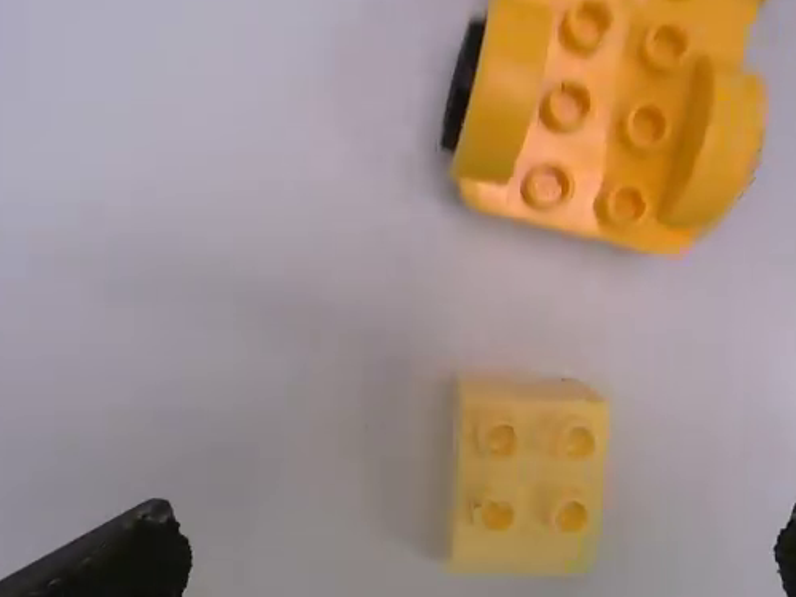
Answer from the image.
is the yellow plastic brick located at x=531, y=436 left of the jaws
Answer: no
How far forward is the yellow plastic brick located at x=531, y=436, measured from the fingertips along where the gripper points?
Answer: 3.7 cm
